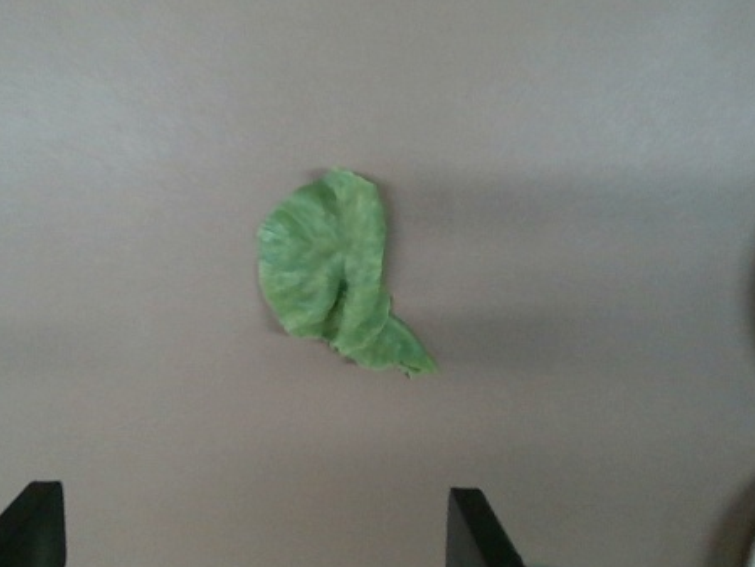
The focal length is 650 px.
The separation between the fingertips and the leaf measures 9.7 in.
